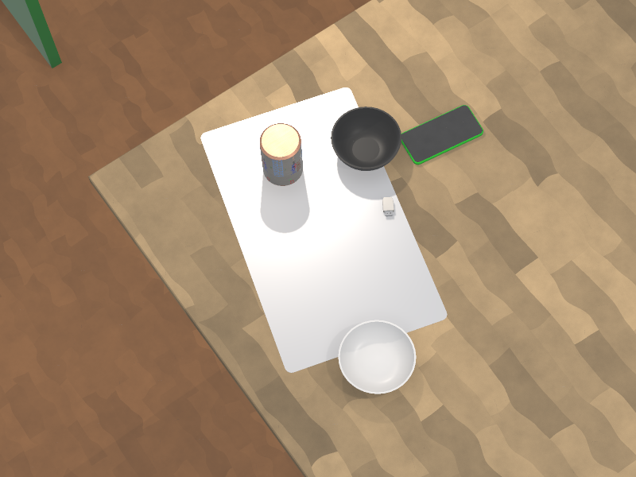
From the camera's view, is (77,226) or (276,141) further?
(77,226)

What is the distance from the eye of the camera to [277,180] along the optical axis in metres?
2.316

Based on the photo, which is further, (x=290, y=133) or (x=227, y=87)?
(x=227, y=87)

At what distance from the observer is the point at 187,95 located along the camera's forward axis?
3.456 m

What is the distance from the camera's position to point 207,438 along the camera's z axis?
10.062ft

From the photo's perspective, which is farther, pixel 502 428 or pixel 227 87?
pixel 227 87

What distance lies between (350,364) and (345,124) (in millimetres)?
458

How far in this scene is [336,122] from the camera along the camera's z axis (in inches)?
91.92

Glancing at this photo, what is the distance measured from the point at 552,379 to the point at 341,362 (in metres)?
0.361

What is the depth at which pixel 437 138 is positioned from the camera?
2.364m

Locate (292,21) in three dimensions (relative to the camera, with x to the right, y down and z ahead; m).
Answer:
(-0.069, -0.603, 3.547)

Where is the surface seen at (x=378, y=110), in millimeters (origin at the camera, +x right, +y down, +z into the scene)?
(111, -234, 2345)

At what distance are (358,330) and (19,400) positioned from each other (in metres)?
1.237

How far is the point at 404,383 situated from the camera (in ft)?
7.059

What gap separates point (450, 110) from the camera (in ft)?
7.836

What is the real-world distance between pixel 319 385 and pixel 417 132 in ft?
1.699

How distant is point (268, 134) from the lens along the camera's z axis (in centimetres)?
225.9
